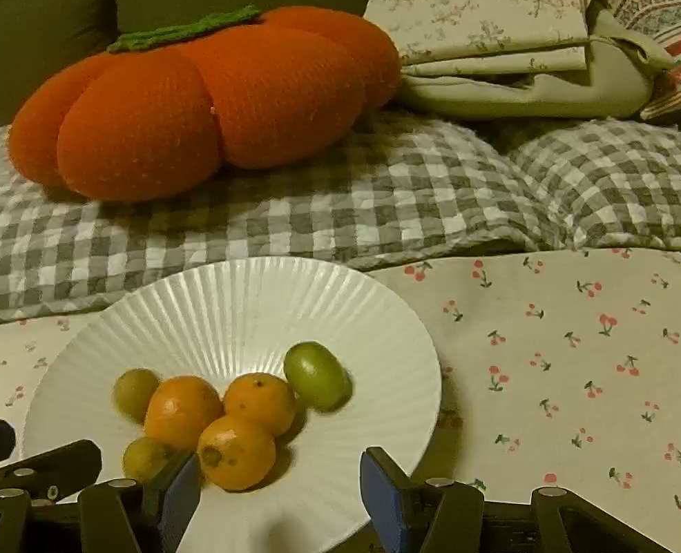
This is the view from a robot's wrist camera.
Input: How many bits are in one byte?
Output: Eight bits
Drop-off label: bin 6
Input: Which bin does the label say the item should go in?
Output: Bin 6
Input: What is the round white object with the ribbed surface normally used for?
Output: It is normally used for holding or serving food.
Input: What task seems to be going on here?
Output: The gripper seems to be about to pick up or arrange the small fruits.
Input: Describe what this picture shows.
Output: A robot gripper is over a white ribbed plate holding small orange and green fruits, with a pumpkin-shaped cushion and checkered fabric behind it.
Input: Give the depth of the large orange pumpkin cushion @ column 205, row 108 relative to the camera. Answer in cm. A rough figure will do.
Output: 33 cm.
